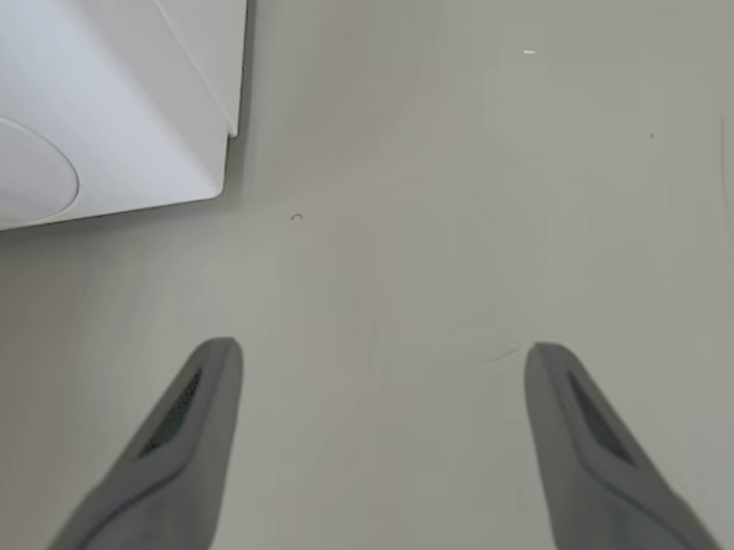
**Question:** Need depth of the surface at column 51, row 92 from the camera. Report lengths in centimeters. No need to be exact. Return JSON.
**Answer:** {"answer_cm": 26}

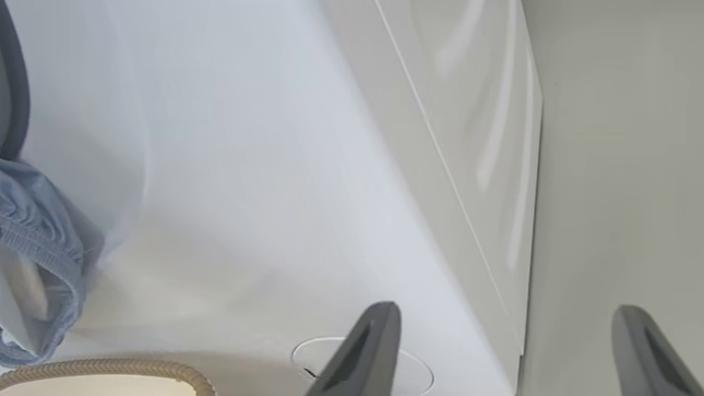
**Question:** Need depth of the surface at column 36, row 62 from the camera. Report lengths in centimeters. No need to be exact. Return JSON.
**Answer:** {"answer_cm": 28}

